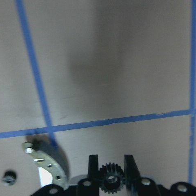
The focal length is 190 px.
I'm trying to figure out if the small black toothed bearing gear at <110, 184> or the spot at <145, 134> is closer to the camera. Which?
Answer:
The small black toothed bearing gear at <110, 184>
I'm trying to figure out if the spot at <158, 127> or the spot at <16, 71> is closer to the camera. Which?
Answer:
The spot at <16, 71>
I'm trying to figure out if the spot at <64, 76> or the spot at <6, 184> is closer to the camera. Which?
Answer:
The spot at <64, 76>
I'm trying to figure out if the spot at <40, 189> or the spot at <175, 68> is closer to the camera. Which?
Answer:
The spot at <40, 189>
